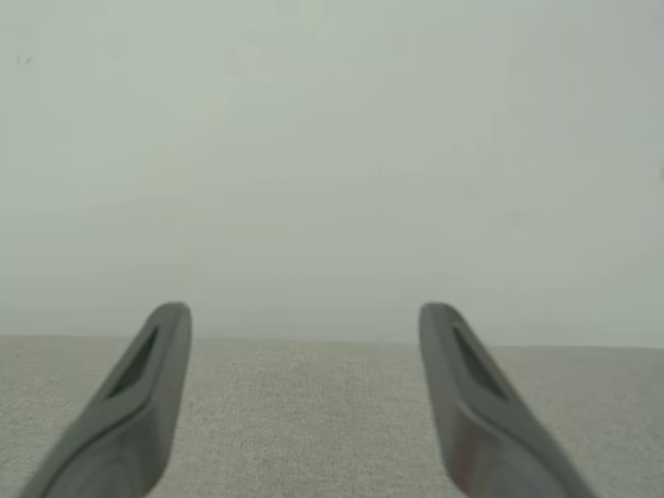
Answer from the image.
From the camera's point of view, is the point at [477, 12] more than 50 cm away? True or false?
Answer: true
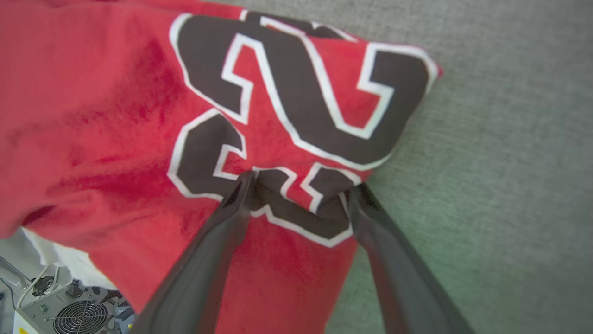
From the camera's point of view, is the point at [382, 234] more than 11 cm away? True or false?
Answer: false
